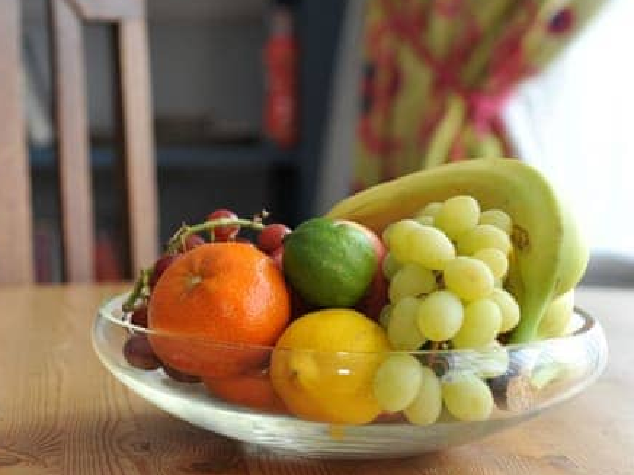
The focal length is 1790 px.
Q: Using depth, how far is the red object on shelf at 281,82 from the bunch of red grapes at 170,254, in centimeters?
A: 192.6 centimeters
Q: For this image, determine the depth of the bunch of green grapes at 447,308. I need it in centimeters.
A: 92.8 centimeters
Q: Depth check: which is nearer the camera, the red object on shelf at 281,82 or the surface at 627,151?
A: the surface at 627,151
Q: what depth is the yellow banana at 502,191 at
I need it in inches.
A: 40.7 inches
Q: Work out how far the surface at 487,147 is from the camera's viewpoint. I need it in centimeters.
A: 228.9 centimeters
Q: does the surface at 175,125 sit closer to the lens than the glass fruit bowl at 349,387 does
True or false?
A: false
